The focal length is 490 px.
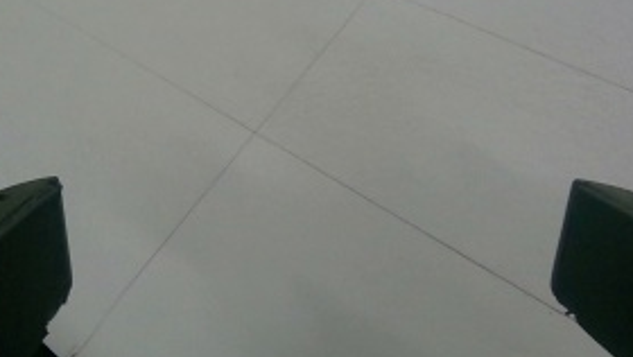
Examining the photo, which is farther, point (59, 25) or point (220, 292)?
point (59, 25)

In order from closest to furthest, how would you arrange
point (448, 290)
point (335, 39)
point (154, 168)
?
point (448, 290) → point (154, 168) → point (335, 39)

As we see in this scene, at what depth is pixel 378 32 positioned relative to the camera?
0.718ft

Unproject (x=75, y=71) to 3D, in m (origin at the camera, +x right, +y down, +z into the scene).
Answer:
(-0.112, -0.050, 0.216)

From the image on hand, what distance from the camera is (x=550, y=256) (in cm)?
17.4

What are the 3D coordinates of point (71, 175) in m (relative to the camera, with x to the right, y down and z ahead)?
(-0.102, -0.001, 0.194)

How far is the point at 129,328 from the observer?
0.552 feet

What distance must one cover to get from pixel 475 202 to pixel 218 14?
0.141 metres

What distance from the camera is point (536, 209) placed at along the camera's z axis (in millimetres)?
182

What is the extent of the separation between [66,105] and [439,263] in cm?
16.9

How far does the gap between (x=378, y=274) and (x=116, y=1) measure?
0.596 ft

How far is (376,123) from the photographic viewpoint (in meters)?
0.199

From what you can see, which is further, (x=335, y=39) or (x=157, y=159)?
(x=335, y=39)

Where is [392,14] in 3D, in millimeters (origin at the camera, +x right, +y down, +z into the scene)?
(33, -73, 222)

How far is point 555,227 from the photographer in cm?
17.9

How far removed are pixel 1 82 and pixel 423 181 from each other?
0.195 m

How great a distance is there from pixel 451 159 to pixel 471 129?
15mm

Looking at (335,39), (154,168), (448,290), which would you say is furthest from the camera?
(335,39)

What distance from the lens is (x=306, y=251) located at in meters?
0.178

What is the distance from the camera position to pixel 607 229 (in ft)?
0.276

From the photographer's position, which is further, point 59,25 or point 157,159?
point 59,25

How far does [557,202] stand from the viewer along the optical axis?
0.183 m
